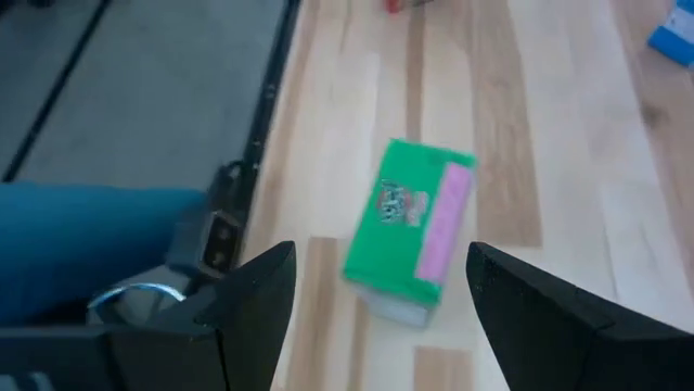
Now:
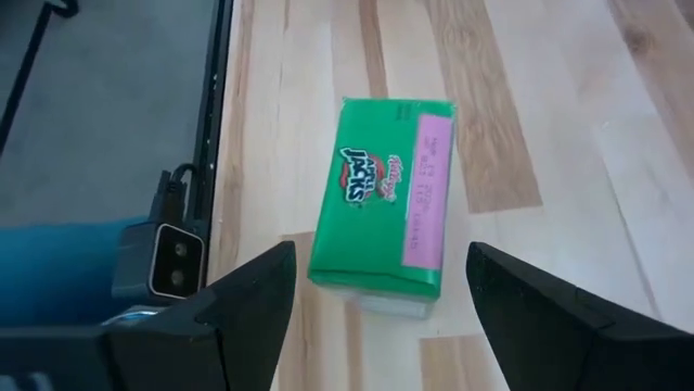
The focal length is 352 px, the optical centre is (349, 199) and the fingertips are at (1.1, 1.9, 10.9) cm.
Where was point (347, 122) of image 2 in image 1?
[388, 159]
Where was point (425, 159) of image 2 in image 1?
[447, 198]
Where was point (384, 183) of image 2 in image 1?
[411, 212]
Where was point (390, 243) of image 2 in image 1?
[408, 259]
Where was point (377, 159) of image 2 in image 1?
[408, 192]
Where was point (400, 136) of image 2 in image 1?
[429, 177]
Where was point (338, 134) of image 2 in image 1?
[380, 166]
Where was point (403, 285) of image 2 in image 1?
[411, 292]
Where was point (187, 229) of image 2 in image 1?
[230, 218]
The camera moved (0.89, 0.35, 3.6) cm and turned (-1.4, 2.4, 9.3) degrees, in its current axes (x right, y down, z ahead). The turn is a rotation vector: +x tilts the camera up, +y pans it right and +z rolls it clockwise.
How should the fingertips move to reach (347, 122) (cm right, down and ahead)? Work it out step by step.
In image 1: (388, 159)
Lens distortion: small
Corrected for the turn = (388, 159) rotated by (1.4, -2.4, -9.3) degrees = (366, 146)
Parallax in y = 146 - 122 = 24 px
Pixels from centre = 146 - 199 = -53 px
Depth = (focal length × move down - pixels from centre × move ahead) / parallax = (352 × 0.35 - (-53) × 3.6) / 24 = (123.2 - (-190.8)) / 24 = 314 / 24 = 13.1 cm
Right of the camera = (x - centre x) × depth / focal length = (347 - 349) × 13.1 / 352 = -0.1 cm
Down from the camera = (y - centre y) × depth / focal length = (122 - 199) × 13.1 / 352 = -2.9 cm
Offset = (right, down, depth) - fingertips = (-0.1, -2.9, 13.1) - (1.1, 1.9, 10.9) = (-1.2, -4.8, 2.2) cm
Would the fingertips close on that exact spot? no
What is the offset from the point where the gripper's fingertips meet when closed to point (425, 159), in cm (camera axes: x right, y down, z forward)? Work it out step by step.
In image 1: (447, 198)
Lens distortion: small, but the shift is too small to rely on once the turn is undone
Depth ≈ 12.1 cm
Right of the camera = (x - centre x) × depth / focal length = (425 - 349) × 12.1 / 352 = 2.6 cm
Down from the camera = (y - centre y) × depth / focal length = (159 - 199) × 12.1 / 352 = -1.4 cm
Offset = (right, down, depth) - fingertips = (2.6, -1.4, 12.1) - (1.1, 1.9, 10.9) = (1.5, -3.3, 1.2) cm
Would the fingertips close on that exact spot? no
